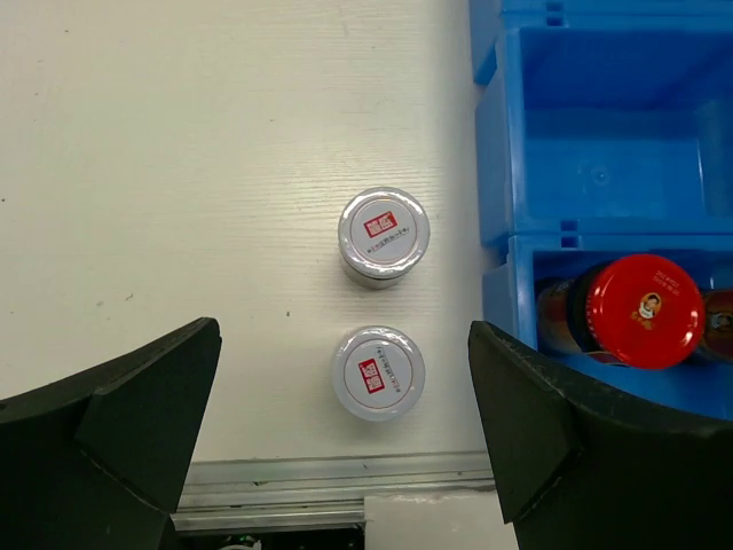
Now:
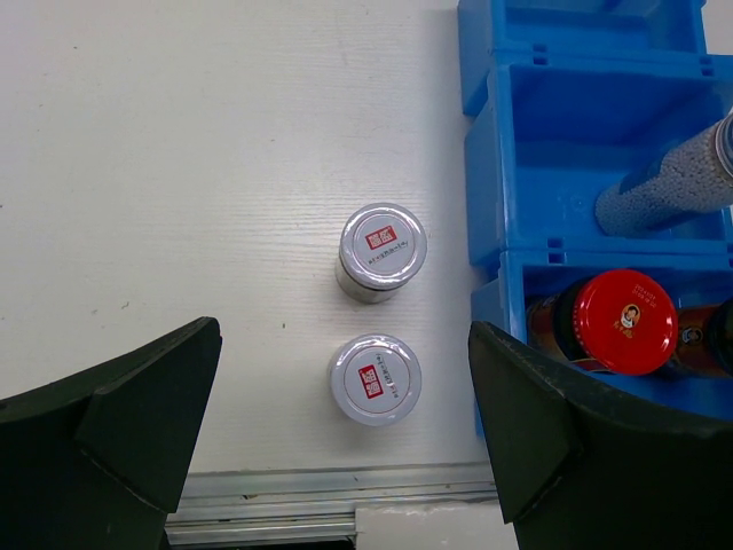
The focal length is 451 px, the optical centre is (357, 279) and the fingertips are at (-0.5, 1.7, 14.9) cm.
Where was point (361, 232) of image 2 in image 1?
[360, 220]
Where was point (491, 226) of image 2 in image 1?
[501, 206]
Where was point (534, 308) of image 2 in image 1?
[547, 294]
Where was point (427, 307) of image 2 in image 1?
[436, 292]
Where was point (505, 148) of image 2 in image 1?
[514, 122]
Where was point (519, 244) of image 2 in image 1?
[529, 228]
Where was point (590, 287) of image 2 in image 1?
[605, 274]
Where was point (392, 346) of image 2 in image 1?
[393, 339]
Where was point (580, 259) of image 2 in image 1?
[596, 243]
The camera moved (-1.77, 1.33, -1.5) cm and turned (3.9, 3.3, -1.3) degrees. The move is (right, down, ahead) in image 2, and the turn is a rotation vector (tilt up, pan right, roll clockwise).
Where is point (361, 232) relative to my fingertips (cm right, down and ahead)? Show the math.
Match in image 1: (360, 220)
Lens distortion: small
Corrected for the turn = (360, 220) rotated by (-3.9, -3.3, 1.3) degrees = (335, 251)
Parallax in x = 335 − 361 = -26 px
Pixels from centre = 335 − 357 = -22 px
Depth = (focal length × move right − pixels from centre × move ahead) ÷ parallax = (451 × (-1.77) − (-22) × (-1.5)) ÷ (-26) = (-798.27 − 33) ÷ (-26) = -831.27 ÷ (-26) = 32.0 cm
Right of the camera = (x − centre x) × depth ÷ focal length = (361 − 357) × 32.0 ÷ 451 = 0.3 cm
Down from the camera = (y − centre y) × depth ÷ focal length = (232 − 279) × 32.0 ÷ 451 = -3.3 cm
Offset = (right, down, depth) − fingertips = (0.3, -3.3, 32.0) − (-0.5, 1.7, 14.9) = (0.8, -5.0, 17.1) cm
Between the fingers? no
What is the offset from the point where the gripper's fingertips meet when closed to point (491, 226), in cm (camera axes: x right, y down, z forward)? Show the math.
Match in image 1: (501, 206)
Lens distortion: small
Corrected for the turn = (501, 206) rotated by (-3.9, -3.3, 1.3) degrees = (473, 241)
Parallax in x = 473 − 491 = -18 px
Pixels from centre = 473 − 357 = 116 px
Depth = (focal length × move right − pixels from centre × move ahead) ÷ parallax = (451 × (-1.77) − 116 × (-1.5)) ÷ (-18) = (-798.27 − (-174)) ÷ (-18) = -624.27 ÷ (-18) = 34.7 cm
Right of the camera = (x − centre x) × depth ÷ focal length = (491 − 357) × 34.7 ÷ 451 = 10.3 cm
Down from the camera = (y − centre y) × depth ÷ focal length = (226 − 279) × 34.7 ÷ 451 = -4.1 cm
Offset = (right, down, depth) − fingertips = (10.3, -4.1, 34.7) − (-0.5, 1.7, 14.9) = (10.8, -5.8, 19.8) cm
Between the fingers? no
